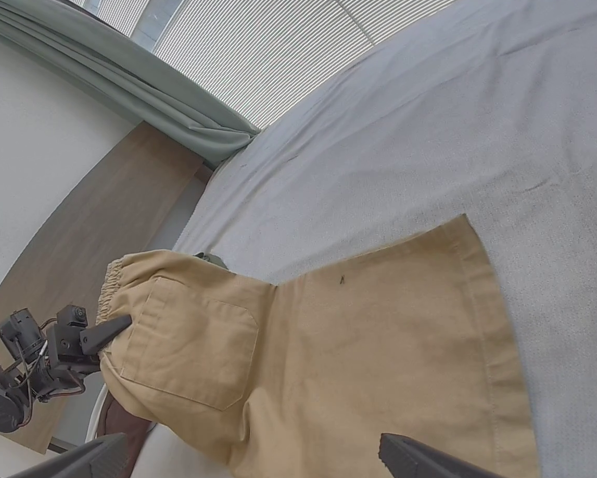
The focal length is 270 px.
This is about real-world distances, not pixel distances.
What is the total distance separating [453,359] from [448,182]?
0.183 m

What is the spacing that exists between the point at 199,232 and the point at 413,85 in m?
0.692

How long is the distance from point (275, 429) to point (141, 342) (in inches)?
6.33

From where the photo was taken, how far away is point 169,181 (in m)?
1.226

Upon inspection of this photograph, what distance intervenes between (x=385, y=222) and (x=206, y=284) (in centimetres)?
21.7

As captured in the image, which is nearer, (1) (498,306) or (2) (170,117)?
(1) (498,306)

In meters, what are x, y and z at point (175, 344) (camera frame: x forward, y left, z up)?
(0.239, 0.124, -0.104)

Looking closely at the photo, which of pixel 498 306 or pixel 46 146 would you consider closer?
pixel 498 306

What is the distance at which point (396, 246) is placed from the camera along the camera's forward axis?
25.2cm

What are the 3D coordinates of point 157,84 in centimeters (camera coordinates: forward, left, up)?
(108.8, 60.4, 74.3)

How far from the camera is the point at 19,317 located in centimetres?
22.3

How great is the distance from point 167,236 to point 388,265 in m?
1.088

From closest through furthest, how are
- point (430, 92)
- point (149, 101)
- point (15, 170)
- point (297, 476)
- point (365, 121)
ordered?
point (297, 476), point (430, 92), point (365, 121), point (15, 170), point (149, 101)

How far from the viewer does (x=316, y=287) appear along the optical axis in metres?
0.293

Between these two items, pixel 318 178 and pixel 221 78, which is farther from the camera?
pixel 221 78

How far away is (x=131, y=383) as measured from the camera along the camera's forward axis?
200 mm

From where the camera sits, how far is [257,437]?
0.216 meters

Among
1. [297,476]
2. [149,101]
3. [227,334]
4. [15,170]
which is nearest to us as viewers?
[297,476]

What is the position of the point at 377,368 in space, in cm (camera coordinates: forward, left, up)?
(19.6, -6.6, -9.9)

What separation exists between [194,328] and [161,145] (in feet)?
4.279

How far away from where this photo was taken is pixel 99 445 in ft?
0.174

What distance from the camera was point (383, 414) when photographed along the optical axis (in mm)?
167

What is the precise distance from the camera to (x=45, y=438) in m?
0.450
